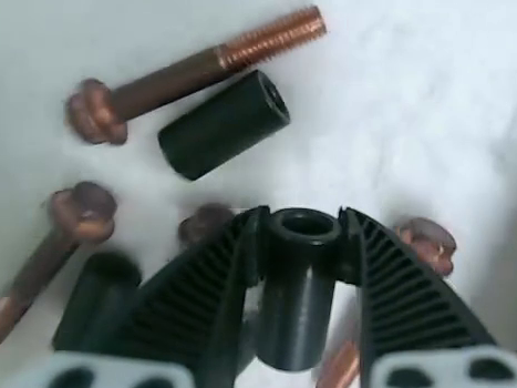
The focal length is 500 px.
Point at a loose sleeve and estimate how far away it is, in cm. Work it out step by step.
Pixel: (224, 124)
Endpoints: (167, 159), (278, 92)
Apparent span = √((278 - 167)² + (159 - 92)²) = 130 px
Real span ≈ 3.6 cm
Depth = focal length × real span / apparent span = 500 × 3.6 / 130 = 13.8 cm
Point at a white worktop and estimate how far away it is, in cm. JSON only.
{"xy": [455, 4], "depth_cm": 13.8}
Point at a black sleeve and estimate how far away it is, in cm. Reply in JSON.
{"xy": [290, 320], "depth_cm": 12.2}
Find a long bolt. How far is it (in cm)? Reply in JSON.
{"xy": [190, 71], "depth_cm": 13.6}
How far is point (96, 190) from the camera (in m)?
0.15
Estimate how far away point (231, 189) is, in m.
0.16
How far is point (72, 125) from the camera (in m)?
0.14
